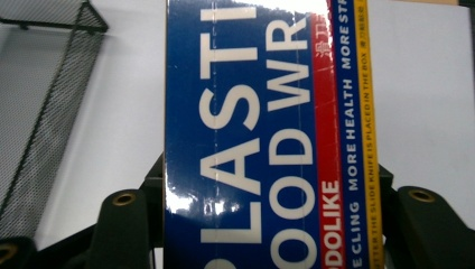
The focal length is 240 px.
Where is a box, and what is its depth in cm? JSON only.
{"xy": [272, 183], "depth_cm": 6.9}
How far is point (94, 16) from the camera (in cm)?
30.6
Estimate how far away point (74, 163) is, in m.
0.29
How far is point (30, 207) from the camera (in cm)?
26.9
